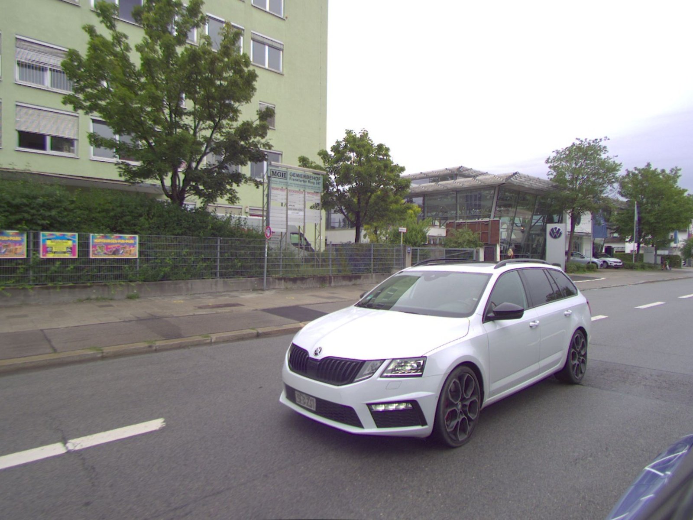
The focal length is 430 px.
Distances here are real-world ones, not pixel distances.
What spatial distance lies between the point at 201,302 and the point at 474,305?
317 inches

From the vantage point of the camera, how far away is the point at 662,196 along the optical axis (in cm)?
5268

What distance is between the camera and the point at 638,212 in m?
49.5

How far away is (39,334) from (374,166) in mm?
12387

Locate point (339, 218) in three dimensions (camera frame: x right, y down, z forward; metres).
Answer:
(-1.03, -5.33, 56.81)

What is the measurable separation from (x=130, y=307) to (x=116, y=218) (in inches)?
112

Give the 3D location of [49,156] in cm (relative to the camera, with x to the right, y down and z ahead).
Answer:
(-1293, -435, 1771)

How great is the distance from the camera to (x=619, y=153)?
120ft

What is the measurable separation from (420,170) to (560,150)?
1863cm

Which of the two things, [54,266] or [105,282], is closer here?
[54,266]

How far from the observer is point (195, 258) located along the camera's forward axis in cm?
1275

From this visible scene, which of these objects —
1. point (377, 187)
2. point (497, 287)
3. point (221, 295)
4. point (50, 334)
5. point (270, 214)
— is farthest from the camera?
point (377, 187)

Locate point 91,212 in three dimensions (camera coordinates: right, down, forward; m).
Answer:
(-6.72, -1.20, 10.84)

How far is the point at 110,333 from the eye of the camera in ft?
24.0

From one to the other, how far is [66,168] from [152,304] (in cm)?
1209

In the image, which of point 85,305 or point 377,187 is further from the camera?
point 377,187

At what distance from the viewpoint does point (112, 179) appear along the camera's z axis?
63.9 ft

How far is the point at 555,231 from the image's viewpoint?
3543 centimetres

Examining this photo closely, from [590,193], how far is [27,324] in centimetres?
3815

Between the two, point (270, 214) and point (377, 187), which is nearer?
point (270, 214)

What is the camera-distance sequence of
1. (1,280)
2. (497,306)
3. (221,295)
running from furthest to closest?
(221,295) → (1,280) → (497,306)

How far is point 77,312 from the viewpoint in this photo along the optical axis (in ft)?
29.2

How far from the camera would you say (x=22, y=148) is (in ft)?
65.0
